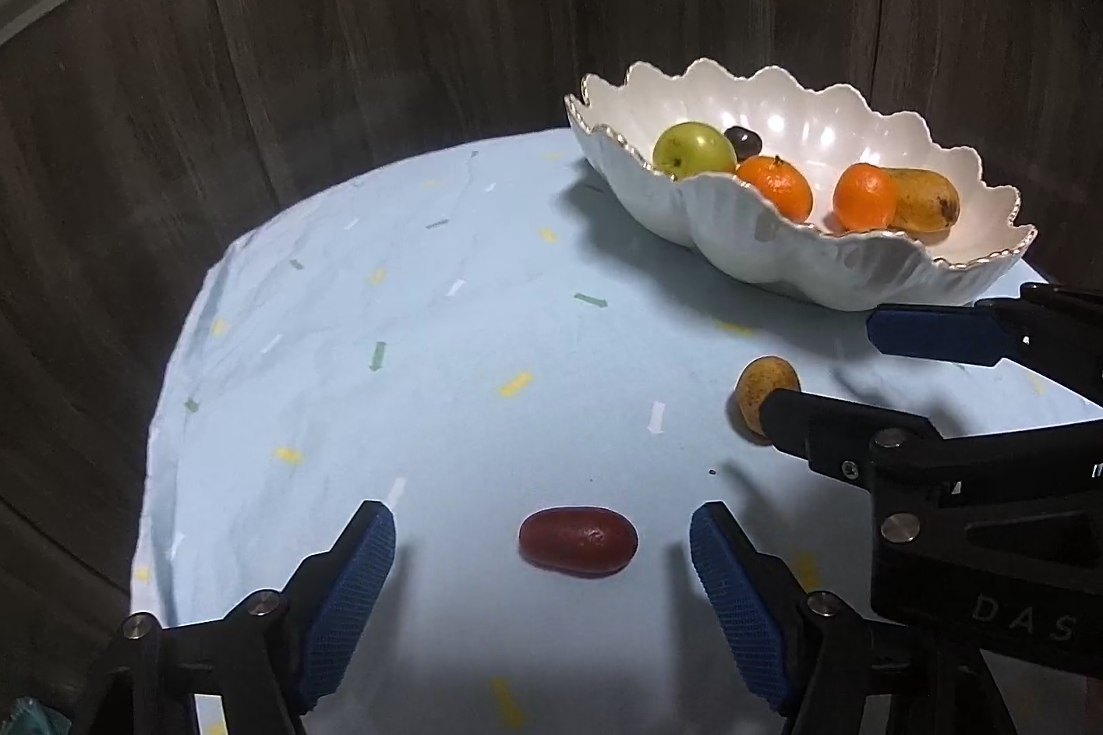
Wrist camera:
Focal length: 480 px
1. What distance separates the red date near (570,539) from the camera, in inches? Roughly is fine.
I'd say 5 inches.
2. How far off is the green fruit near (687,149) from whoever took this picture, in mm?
The green fruit near (687,149) sits about 230 millimeters away.
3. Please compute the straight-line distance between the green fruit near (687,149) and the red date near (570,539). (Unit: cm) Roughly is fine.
21 centimeters
